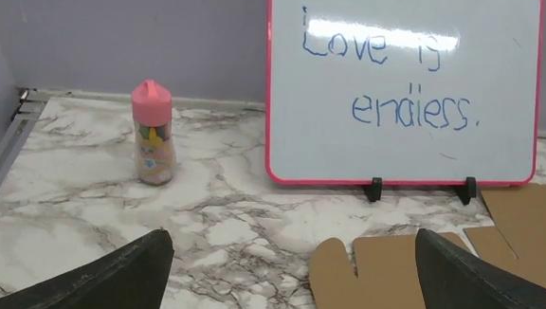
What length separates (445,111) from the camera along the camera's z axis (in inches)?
22.62

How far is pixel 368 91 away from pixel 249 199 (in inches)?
8.50

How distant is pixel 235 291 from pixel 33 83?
47.4cm

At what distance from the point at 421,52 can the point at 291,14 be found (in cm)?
18.8

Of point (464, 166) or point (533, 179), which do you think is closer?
point (464, 166)

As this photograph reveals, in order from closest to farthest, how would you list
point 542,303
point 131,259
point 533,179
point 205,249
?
point 542,303
point 131,259
point 205,249
point 533,179

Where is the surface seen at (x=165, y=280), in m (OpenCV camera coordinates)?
(-0.038, 0.044, 0.145)

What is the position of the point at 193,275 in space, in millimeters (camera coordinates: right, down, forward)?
(-84, 130, 441)

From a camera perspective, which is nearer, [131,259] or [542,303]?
[542,303]

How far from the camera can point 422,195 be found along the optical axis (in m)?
0.585

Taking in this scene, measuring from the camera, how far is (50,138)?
0.573m

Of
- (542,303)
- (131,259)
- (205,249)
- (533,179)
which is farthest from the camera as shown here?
(533,179)

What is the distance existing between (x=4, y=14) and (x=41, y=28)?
0.142ft

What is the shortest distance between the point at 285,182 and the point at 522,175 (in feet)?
1.215

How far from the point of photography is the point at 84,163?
54.6cm

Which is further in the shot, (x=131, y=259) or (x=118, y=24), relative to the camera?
(x=118, y=24)

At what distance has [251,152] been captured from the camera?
60.9cm

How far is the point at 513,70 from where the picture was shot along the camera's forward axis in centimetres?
59.2

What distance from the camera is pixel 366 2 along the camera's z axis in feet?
1.821

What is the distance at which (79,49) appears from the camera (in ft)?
2.094

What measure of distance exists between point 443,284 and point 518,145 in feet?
1.914

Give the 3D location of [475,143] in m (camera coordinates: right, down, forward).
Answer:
(0.299, -0.017, 0.582)

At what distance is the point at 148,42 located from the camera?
0.636m
